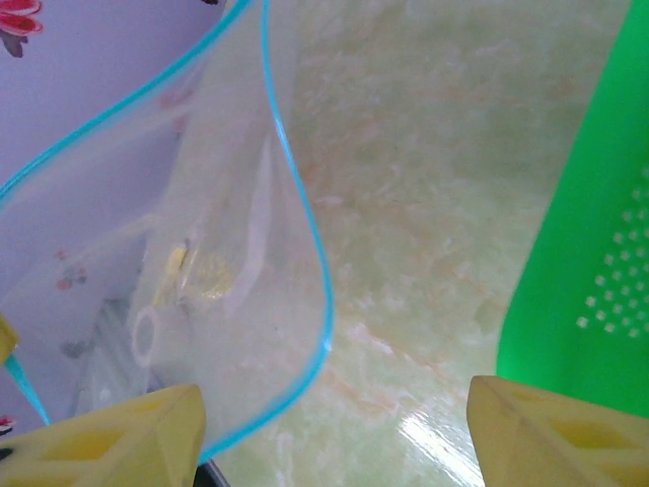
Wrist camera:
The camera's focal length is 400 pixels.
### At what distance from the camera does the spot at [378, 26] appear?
Depth: 31.8 centimeters.

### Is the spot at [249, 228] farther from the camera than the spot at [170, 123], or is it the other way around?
The spot at [170, 123] sits farther back.

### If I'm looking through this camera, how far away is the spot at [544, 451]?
6.2 centimeters or so.

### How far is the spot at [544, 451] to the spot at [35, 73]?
Best guess: 62.5 centimeters.

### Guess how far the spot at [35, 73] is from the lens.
Approximately 48.2 centimeters.

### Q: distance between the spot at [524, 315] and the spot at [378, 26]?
Looks like 27.7 centimeters.

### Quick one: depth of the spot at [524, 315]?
It's about 12.7 centimeters away.

